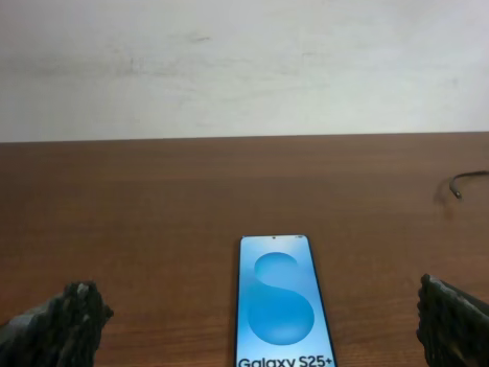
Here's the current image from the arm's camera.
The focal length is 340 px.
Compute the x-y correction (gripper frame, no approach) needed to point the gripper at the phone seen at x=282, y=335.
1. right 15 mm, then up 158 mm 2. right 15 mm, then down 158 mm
2
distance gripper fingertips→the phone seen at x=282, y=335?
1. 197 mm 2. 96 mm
1
